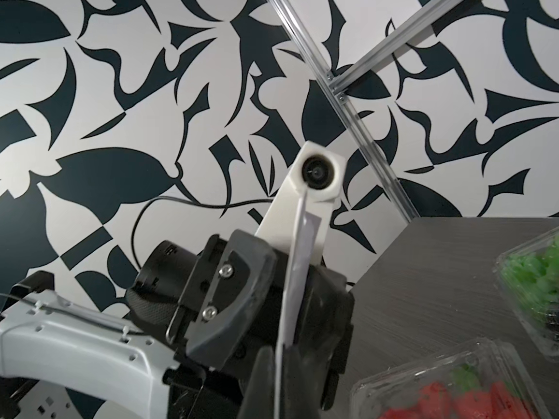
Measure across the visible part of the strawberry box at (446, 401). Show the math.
True span ≈ 20.5 cm
Edges: (351, 401), (541, 401)
Apparent span = 541 − 351 = 190 px
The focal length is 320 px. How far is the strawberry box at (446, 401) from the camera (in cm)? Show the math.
Distance from the camera = focal length × true span ÷ apparent span = 320 × 20.5 ÷ 190 = 34.5 cm
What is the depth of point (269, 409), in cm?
7.0
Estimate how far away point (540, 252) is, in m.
0.410
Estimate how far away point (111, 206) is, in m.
0.681
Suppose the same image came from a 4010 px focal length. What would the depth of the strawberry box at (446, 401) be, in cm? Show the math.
Distance from the camera = focal length × true span ÷ apparent span = 4010 × 20.5 ÷ 190 = 432.7 cm
